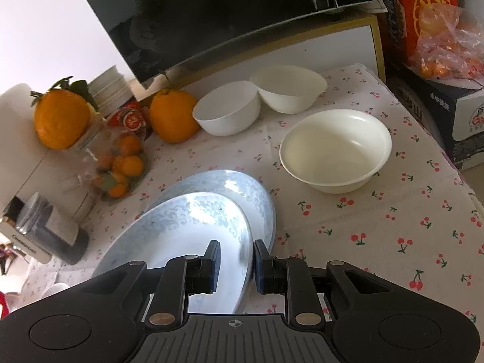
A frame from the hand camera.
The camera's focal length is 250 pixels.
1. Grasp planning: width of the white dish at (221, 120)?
approximately 0.093 meters
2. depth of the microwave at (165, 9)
approximately 0.312 meters
